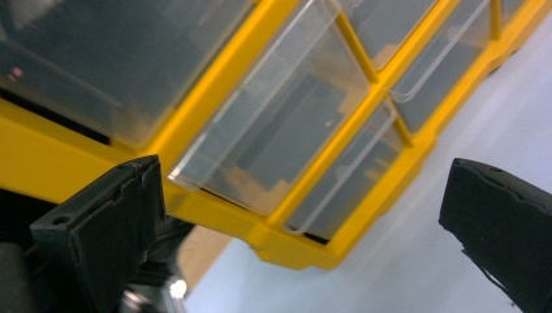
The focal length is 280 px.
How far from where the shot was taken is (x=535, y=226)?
6.2 cm

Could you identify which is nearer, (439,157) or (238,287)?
(439,157)

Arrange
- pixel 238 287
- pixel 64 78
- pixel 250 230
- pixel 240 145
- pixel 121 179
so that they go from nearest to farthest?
pixel 121 179 → pixel 64 78 → pixel 240 145 → pixel 250 230 → pixel 238 287

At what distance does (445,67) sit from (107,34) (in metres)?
0.239

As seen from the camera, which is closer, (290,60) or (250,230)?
(290,60)

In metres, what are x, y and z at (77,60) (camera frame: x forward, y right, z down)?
(0.100, -0.070, -0.034)

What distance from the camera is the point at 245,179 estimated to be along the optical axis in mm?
163

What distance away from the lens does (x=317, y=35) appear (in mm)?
133

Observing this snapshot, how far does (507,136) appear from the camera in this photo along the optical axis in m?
0.234

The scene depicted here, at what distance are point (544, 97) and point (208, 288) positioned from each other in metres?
0.392

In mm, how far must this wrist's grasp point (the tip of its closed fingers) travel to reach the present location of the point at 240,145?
49

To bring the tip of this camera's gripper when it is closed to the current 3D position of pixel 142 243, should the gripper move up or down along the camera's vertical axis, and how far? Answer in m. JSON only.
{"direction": "down", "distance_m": 0.017}

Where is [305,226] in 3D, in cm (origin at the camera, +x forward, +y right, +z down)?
(20.3, 2.2, 5.1)

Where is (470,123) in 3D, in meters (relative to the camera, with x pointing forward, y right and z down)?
(0.255, 0.179, -0.030)

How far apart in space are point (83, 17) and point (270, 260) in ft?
0.556

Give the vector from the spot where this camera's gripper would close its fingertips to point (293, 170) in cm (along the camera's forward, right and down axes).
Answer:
(7.0, 0.2, 0.2)

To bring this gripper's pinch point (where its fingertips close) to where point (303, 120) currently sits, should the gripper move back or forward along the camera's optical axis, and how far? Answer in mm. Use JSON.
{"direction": "forward", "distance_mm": 56}

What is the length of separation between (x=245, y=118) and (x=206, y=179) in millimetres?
35

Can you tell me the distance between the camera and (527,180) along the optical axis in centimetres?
21.4

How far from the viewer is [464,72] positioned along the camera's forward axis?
0.812 ft

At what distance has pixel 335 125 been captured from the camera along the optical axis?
0.609 feet

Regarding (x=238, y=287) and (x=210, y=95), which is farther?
(x=238, y=287)

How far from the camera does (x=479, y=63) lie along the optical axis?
9.75 inches

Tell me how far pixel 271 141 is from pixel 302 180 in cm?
4.3

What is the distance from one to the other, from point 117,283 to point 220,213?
90mm

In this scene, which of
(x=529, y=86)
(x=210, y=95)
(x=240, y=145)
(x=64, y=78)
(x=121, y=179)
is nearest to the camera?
(x=121, y=179)

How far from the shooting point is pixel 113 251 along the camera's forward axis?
0.066m
